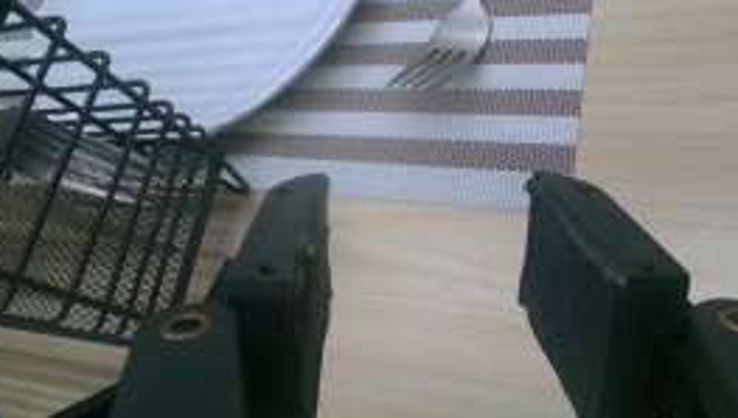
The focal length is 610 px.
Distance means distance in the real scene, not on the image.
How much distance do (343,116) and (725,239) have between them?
0.145 m

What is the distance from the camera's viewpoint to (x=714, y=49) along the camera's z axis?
0.679 ft

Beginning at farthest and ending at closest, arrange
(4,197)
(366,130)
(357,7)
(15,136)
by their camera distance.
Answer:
(357,7)
(366,130)
(4,197)
(15,136)

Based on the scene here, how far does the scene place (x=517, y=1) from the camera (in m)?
0.243

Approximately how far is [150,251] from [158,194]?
0.119 feet

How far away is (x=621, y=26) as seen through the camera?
0.223 metres

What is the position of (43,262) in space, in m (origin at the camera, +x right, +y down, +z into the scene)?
(-0.146, 0.024, 0.275)

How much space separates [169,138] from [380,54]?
94 millimetres

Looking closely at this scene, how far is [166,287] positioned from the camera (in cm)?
22.5

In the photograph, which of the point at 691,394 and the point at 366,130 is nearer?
the point at 691,394

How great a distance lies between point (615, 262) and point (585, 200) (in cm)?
1.9

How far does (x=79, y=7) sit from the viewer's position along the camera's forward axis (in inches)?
13.15

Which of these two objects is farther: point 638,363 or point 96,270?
point 96,270

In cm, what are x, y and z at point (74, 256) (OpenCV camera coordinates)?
(-12.8, 2.1, 26.7)

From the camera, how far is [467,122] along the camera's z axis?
0.758 ft

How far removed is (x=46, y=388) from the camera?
0.257 metres

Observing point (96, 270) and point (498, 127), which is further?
point (96, 270)

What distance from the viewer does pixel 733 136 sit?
19.4 cm

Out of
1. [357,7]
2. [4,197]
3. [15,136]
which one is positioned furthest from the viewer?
[357,7]

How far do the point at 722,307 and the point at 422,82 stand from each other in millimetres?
184

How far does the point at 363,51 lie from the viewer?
26.2cm

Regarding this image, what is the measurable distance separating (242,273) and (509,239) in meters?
0.147

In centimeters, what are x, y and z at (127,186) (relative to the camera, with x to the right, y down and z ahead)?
(-9.5, -0.9, 24.0)
